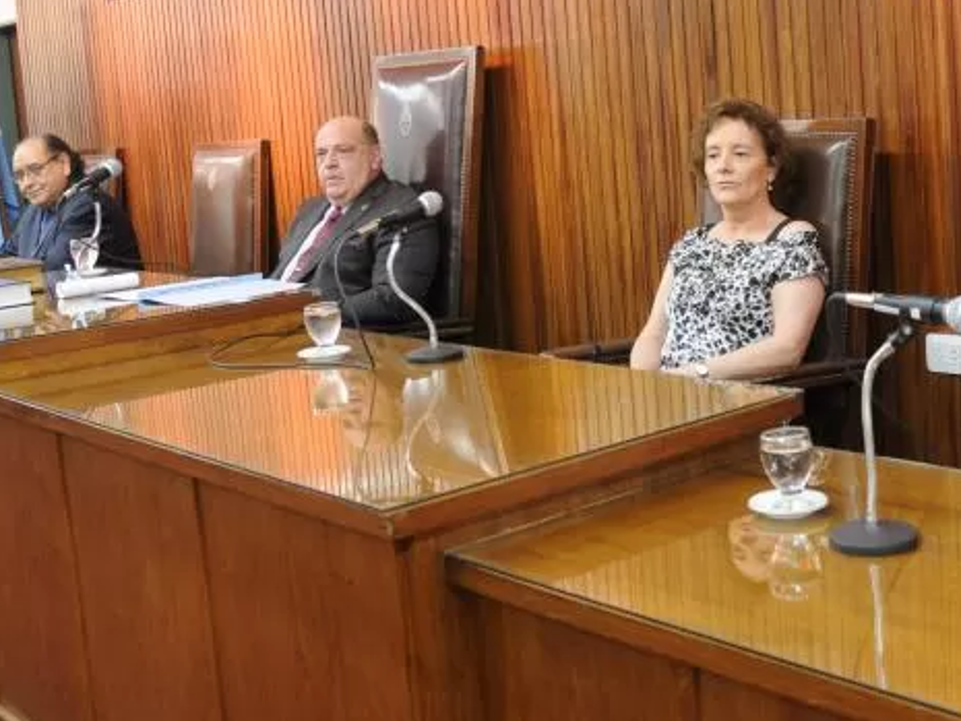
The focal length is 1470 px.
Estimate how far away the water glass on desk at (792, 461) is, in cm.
165.8
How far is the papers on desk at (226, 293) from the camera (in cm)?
312.7
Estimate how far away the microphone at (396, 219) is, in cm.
248.0
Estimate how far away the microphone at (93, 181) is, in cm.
371.9
